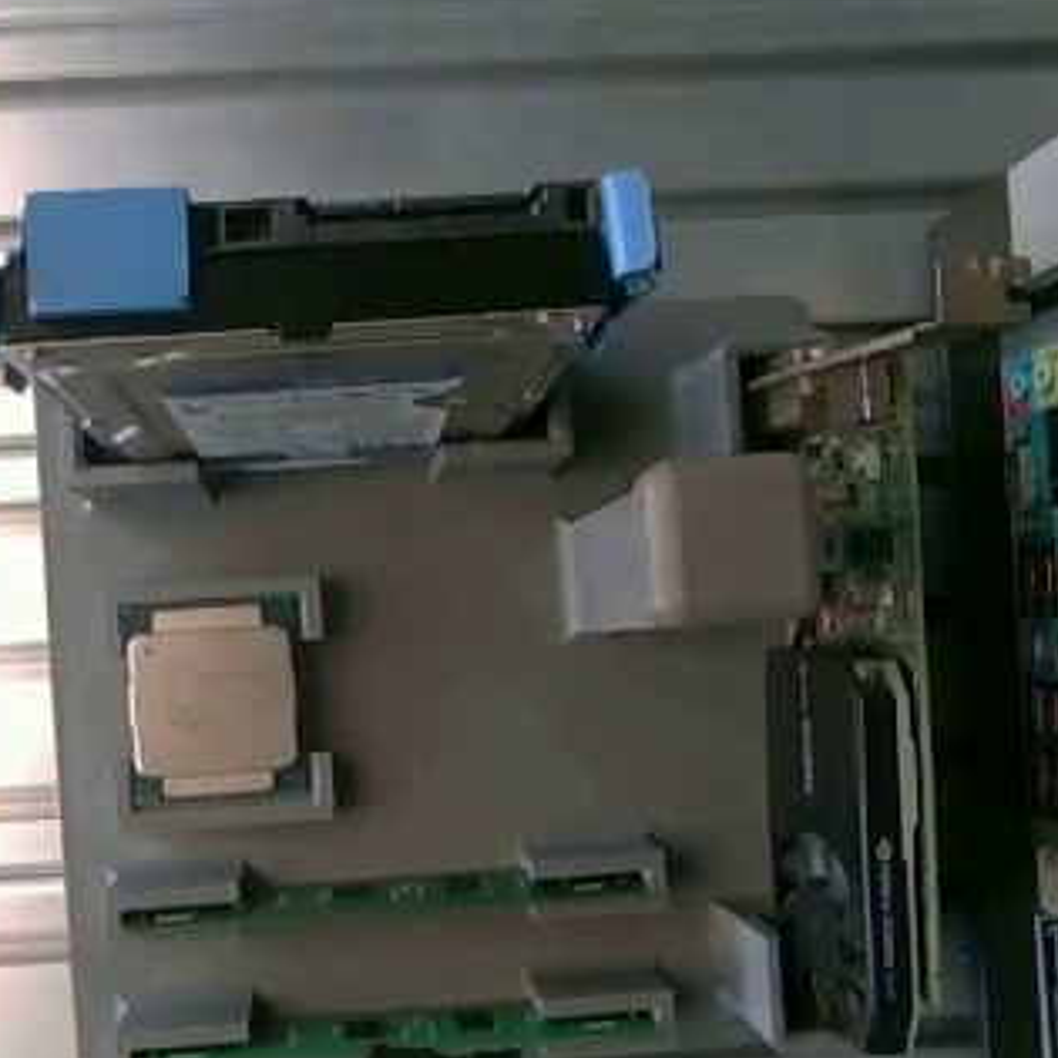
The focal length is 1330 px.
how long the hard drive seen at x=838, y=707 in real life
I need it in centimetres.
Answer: around 9.0 cm
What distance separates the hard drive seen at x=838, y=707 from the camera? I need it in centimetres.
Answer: around 30.3 cm
